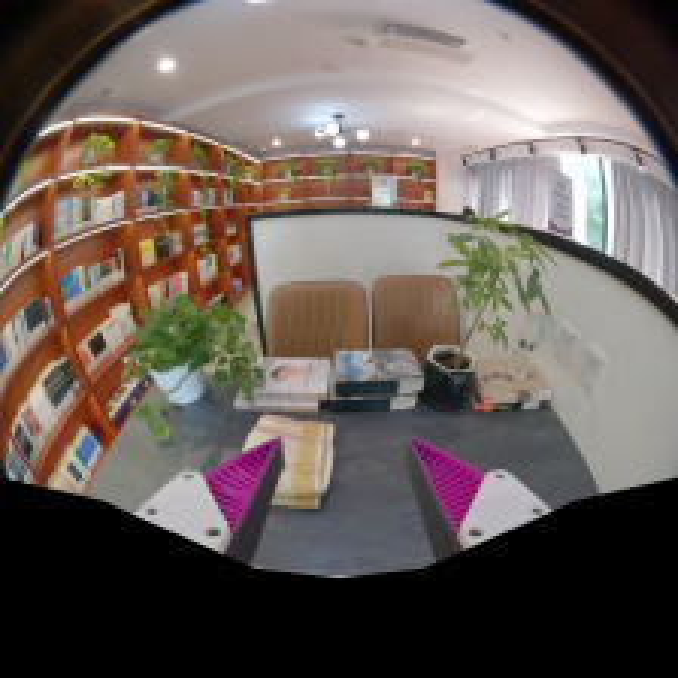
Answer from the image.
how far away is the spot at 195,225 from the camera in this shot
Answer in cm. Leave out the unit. 239.0
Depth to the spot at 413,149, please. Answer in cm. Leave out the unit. 374.3
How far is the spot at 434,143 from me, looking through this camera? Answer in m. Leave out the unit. 3.229
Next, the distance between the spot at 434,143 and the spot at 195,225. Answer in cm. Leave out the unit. 377.4
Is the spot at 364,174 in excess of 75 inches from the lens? yes
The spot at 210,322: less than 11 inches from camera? no
